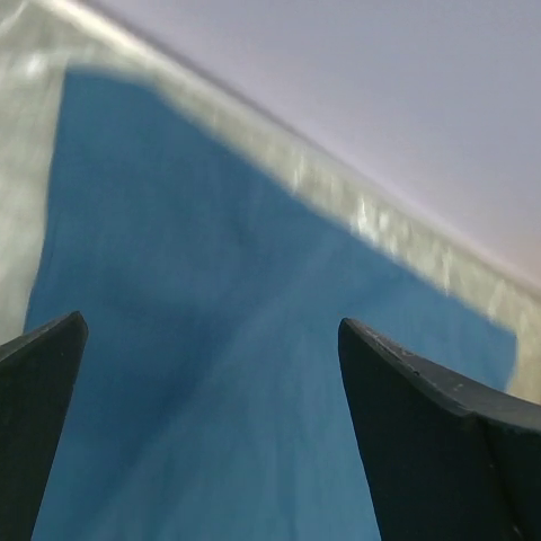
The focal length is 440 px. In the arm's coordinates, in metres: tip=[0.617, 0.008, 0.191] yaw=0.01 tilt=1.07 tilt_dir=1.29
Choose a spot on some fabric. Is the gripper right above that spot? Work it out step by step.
Fabric: pixel (207, 431)
Where the gripper would land: (106, 324)
Error right in the picture ≈ 0.075 m
Error up in the picture ≈ -0.076 m
Picture right, in the arm's axes = (cos(yaw), sin(yaw)) = (cos(0.01), sin(0.01)) = (1.000, 0.010)
Picture up, in the arm's axes = (-sin(yaw), cos(yaw)) = (-0.010, 1.000)
Move = error right * picture right + error up * picture up = 0.075 * (1.000, 0.010) + (-0.076) * (-0.010, 1.000) = (0.076, -0.075) m
Goal = tip + move = (0.617, 0.008) + (0.076, -0.075) = (0.693, -0.067) m
Length of the move = sqrt(0.076^2 + (-0.075)^2) = 0.107 m
Lined up (within 0.02 m)? 0.107 >= 0.02, so no
